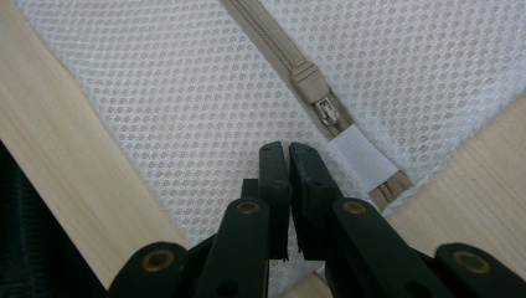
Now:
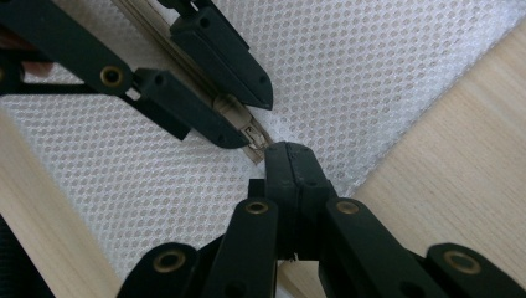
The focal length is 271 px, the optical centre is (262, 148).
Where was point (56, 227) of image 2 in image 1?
[88, 201]
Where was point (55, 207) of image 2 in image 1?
[87, 181]
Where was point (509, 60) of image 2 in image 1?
out of view
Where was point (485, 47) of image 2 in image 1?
out of view
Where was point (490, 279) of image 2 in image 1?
on the gripper
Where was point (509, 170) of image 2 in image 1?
out of view
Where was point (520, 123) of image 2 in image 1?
out of view
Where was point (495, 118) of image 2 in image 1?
out of view
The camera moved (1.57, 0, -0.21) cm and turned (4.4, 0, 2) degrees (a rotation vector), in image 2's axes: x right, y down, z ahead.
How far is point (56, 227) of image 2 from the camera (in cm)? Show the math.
In image 1: (88, 201)
Lens distortion: small
Without the rotation = (88, 201) rotated by (-4.4, 0, -2) degrees = (87, 229)
Shift in x = 87 − 56 = 31 px
Pixels from centre = 87 − 262 = -175 px
Depth = (focal length × move right − pixels from centre × move ahead) ÷ shift = (271 × 1.57 − (-175) × (-0.21)) ÷ 31 = (425.47 − 36.75) ÷ 31 = 388.72 ÷ 31 = 12.5 cm
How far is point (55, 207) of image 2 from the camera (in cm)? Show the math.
In image 1: (87, 181)
Lens distortion: small
Without the rotation = (87, 181) rotated by (-4.4, 0, -2) degrees = (86, 209)
Shift in x = 86 − 55 = 31 px
Pixels from centre = 86 − 262 = -176 px
Depth = (focal length × move right − pixels from centre × move ahead) ÷ shift = (271 × 1.57 − (-176) × (-0.21)) ÷ 31 = (425.47 − 36.96) ÷ 31 = 388.51 ÷ 31 = 12.5 cm
